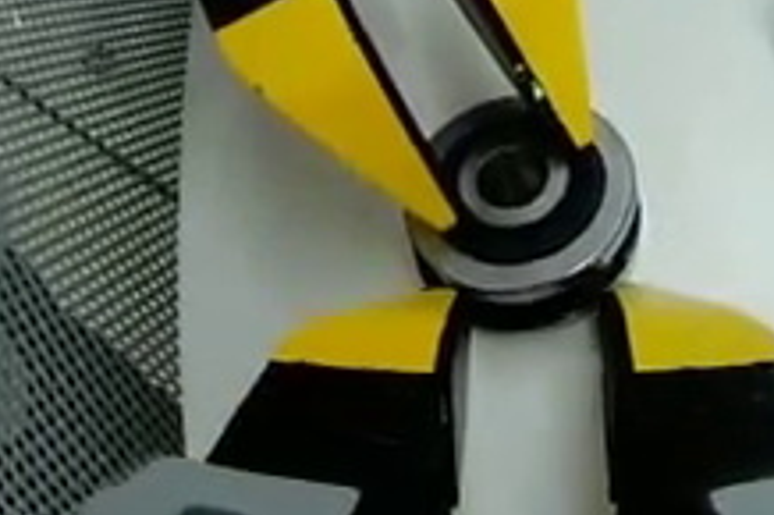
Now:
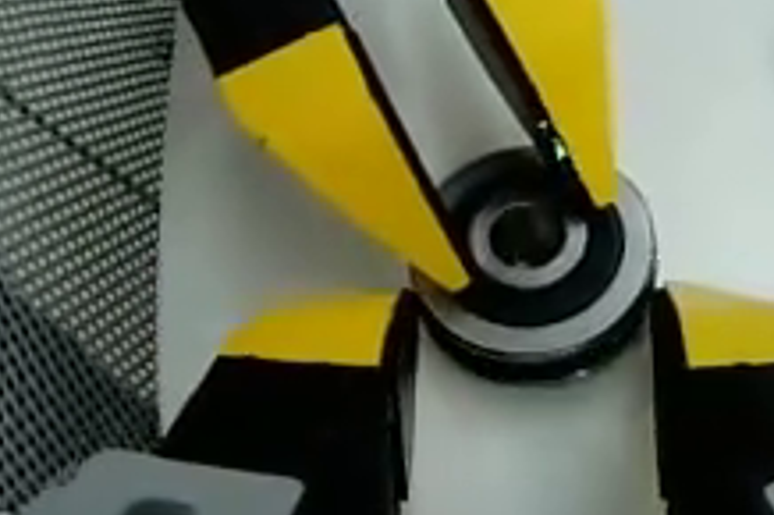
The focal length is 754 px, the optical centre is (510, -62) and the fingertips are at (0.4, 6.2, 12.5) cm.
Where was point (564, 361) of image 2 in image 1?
[549, 299]
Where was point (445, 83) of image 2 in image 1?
[438, 43]
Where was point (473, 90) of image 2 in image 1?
[462, 46]
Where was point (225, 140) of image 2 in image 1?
[237, 120]
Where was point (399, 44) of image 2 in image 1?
[397, 12]
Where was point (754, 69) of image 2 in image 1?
[734, 13]
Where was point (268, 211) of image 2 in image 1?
[277, 182]
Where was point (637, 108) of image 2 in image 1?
[610, 51]
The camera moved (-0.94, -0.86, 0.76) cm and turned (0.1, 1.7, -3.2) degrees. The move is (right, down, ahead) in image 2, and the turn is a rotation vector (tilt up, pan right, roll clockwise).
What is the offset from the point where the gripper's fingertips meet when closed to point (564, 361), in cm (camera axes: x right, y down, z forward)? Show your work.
Match in image 1: (549, 299)
Lens distortion: too large to triangulate
Depth ≈ 10.5 cm
Right of the camera ≈ 0.8 cm
Down from the camera ≈ 6.7 cm
From the fingertips = (right, down, depth) - fingertips = (0.8, 6.7, 10.5) - (0.4, 6.2, 12.5) = (0.4, 0.5, -2.0) cm
Between the fingers? yes
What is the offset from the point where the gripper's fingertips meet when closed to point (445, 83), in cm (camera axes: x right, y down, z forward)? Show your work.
Match in image 1: (438, 43)
Lens distortion: small
Without the rotation = (438, 43) rotated by (-0.1, -1.7, 3.2) degrees = (410, 40)
Parallax in y = 40 - 83 = -43 px
Pixels from centre = 40 - (-62) = 102 px
Depth = (focal length · move down - pixels from centre · move ahead) / parallax = (754 · (-0.86) - 102 · 0.76) / (-43) = (-648.44 - 77.52) / (-43) = -725.96 / (-43) = 16.9 cm
Right of the camera = (x - centre x) · depth / focal length = (445 - 510) · 16.9 / 754 = -1.5 cm
Down from the camera = (y - centre y) · depth / focal length = (83 - (-62)) · 16.9 / 754 = 3.2 cm
From the fingertips = (right, down, depth) - fingertips = (-1.5, 3.2, 16.9) - (0.4, 6.2, 12.5) = (-1.9, -3.0, 4.4) cm
Between the fingers? no
